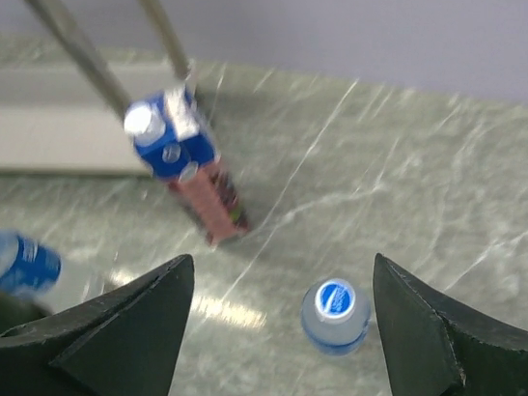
(1) Relative to the gripper, is the Pocari Sweat bottle at pixel (336, 311) on the right or the left in this photo?
Solution: right
(2) Is the end effector positioned to the right of the metal leg at pixel (54, 12)? Write 1 for yes and 0 for no.
Solution: 1
(3) Does moving the gripper forward 6.3 cm result in the fingertips stopping short of the Pocari Sweat bottle at pixel (336, 311)? Write 1 for yes and 0 for no.
Solution: 0
(4) Toward the Pocari Sweat bottle at pixel (336, 311) in the image: is the metal leg at pixel (54, 12) moved up or down?
Solution: down
